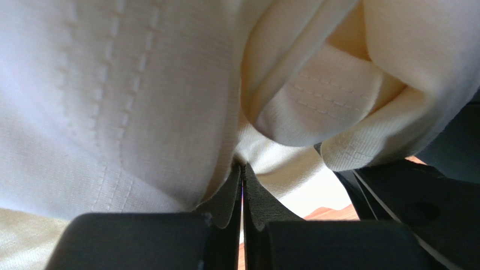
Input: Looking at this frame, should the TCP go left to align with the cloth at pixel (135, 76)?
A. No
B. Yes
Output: B
